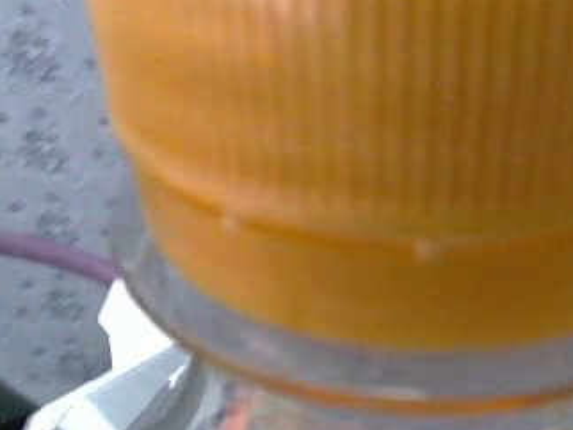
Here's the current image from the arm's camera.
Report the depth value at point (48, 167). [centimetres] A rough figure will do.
It's roughly 69 centimeters from the lens.
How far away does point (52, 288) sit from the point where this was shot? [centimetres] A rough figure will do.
Its depth is about 75 centimeters.
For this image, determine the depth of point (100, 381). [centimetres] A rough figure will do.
Roughly 18 centimeters from the viewpoint.
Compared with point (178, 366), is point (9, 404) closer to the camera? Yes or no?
No.
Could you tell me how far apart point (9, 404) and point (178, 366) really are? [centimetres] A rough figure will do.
I'd say 11 centimeters.
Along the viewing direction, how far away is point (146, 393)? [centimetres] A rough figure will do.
Roughly 18 centimeters.
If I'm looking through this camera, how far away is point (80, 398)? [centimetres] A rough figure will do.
The depth is 17 centimeters.
